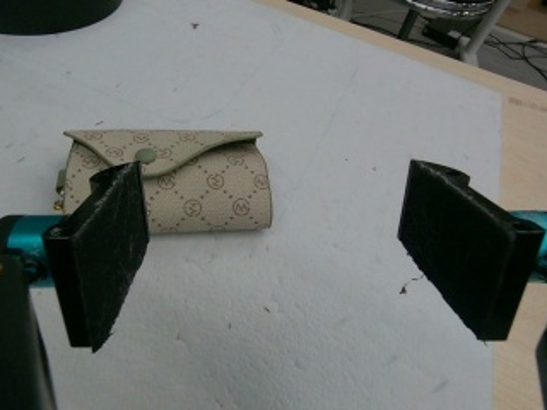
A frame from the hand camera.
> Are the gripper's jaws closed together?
No, the jaws are wide open with a gap between them.
> Which is closer to the camera if you compare the pouch located at column 199, row 183 and the spot at column 129, row 390?
the spot at column 129, row 390
> What's the depth to the spot at column 31, row 168? [cm]
19.8 centimetres
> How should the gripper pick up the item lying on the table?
Close the jaws gently around its body so that it isn't crushed.
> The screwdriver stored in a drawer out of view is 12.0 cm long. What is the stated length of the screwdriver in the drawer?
12.0 cm
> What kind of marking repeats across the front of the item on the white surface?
Small circled letter-like emblems
